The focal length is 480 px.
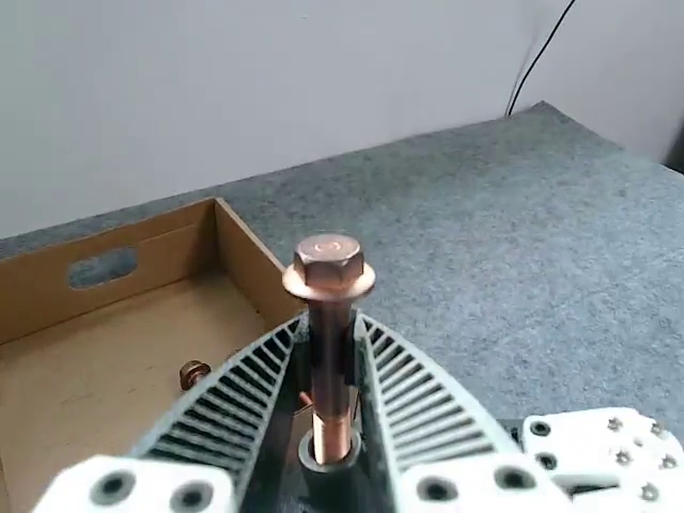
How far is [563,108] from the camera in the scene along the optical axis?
80.8cm

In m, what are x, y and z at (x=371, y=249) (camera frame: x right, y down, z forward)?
(0.036, -0.001, 0.456)

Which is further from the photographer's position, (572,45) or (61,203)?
(572,45)

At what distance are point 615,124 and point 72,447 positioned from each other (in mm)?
978

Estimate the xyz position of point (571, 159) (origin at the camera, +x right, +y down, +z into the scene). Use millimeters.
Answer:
(303, -116, 623)

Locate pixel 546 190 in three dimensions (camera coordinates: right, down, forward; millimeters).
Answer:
(243, -69, 557)

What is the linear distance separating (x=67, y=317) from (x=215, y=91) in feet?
0.874

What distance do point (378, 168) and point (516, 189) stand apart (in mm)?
159

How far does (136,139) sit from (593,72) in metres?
0.711

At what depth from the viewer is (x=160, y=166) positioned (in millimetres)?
526

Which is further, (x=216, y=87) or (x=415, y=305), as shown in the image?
(x=216, y=87)

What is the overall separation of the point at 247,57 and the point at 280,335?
452mm

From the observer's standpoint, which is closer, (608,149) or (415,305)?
(415,305)

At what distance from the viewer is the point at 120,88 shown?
1.525 feet

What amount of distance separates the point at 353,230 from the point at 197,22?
24.6 cm

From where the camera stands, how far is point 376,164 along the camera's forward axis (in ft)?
1.926

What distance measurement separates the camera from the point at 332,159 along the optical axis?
59.1 cm

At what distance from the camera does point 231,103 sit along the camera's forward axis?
52.4 cm

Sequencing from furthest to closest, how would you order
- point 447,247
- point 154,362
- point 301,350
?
point 447,247 → point 154,362 → point 301,350

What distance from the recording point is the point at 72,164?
483 millimetres

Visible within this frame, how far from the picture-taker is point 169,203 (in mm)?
542

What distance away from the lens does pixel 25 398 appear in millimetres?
331

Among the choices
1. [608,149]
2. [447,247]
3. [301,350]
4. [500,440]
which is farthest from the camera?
[608,149]
